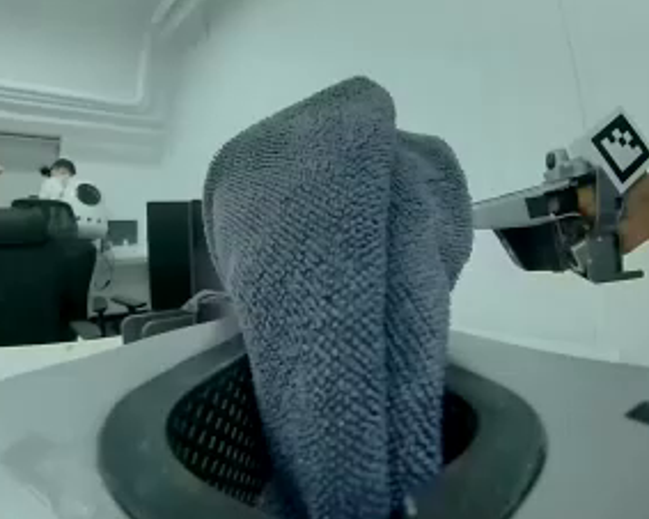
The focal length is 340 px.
Do you think the spot at <21, 113> or the spot at <33, 166> is closer to the camera? Answer in a sentence.
Answer: The spot at <21, 113> is nearer.
Relative to the camera, is the spot at <193, 31> nearer than the spot at <120, 210>?
Answer: Yes
How far does the spot at <262, 76> sit from the spot at <17, 143>? Round it. Tell me briefly.
Answer: Best guess: 2.6m.
